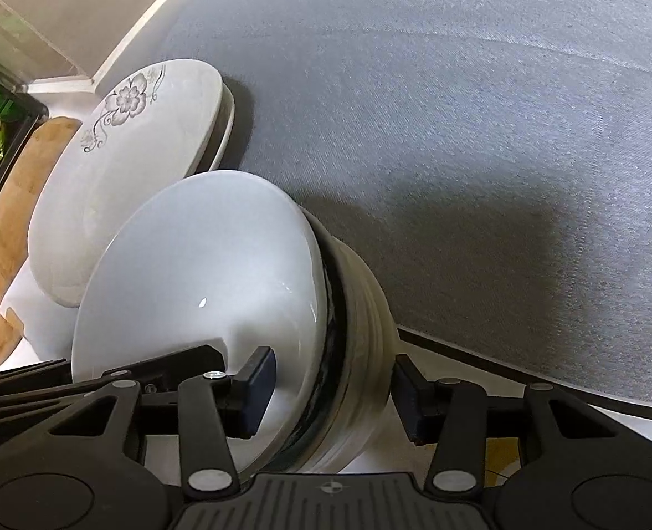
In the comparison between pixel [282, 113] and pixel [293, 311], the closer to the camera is pixel [293, 311].
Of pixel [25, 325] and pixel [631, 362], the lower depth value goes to pixel [631, 362].
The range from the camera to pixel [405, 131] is 0.237 m.
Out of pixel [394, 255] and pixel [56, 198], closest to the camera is pixel [394, 255].
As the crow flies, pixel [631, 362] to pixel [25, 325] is 0.425 m.
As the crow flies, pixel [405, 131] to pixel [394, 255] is 0.080 m.
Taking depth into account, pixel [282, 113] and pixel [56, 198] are 0.232 m apart.
